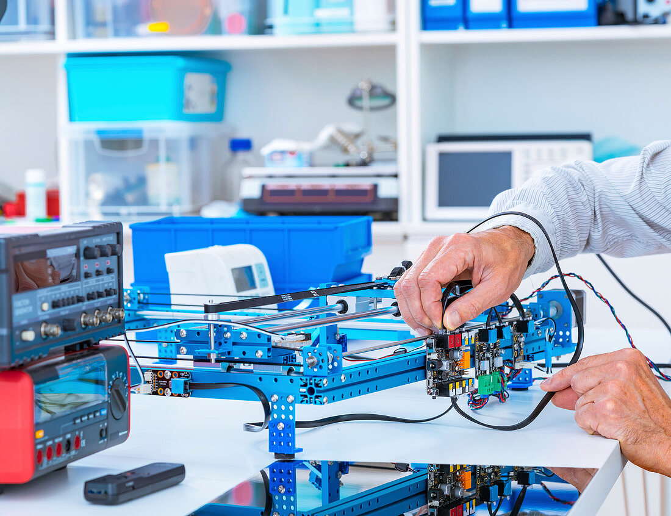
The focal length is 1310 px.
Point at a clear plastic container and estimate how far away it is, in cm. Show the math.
Position in the image: (143, 168)
Opposite edges: (69, 177), (223, 158)
Span in the image = sqrt((223 - 69)**2 + (177 - 158)**2) = 155 px
Actual span ~ 41.4 cm
Depth = focal length * actual span / span in the image = 1310 * 41.4 / 155 = 349.9 cm
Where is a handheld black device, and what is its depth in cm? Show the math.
Position in the image: (133, 483)
Opposite edges: (84, 496), (185, 470)
Span in the image = sqrt((185 - 84)**2 + (496 - 470)**2) = 104 px
Actual span ~ 11.4 cm
Depth = focal length * actual span / span in the image = 1310 * 11.4 / 104 = 143.6 cm
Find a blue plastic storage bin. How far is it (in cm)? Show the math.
Position in the image: (272, 235)
Opposite edges: (133, 245), (370, 247)
Span in the image = sqrt((370 - 133)**2 + (247 - 245)**2) = 237 px
Actual span ~ 41.4 cm
Depth = focal length * actual span / span in the image = 1310 * 41.4 / 237 = 228.8 cm
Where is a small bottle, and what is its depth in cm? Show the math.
Position in the image: (236, 167)
Opposite edges: (227, 200), (245, 138)
Span in the image = sqrt((245 - 227)**2 + (200 - 138)**2) = 65 px
Actual span ~ 18.4 cm
Depth = focal length * actual span / span in the image = 1310 * 18.4 / 65 = 370.8 cm
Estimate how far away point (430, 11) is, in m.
3.240
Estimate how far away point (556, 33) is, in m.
3.196
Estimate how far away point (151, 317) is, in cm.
179.6
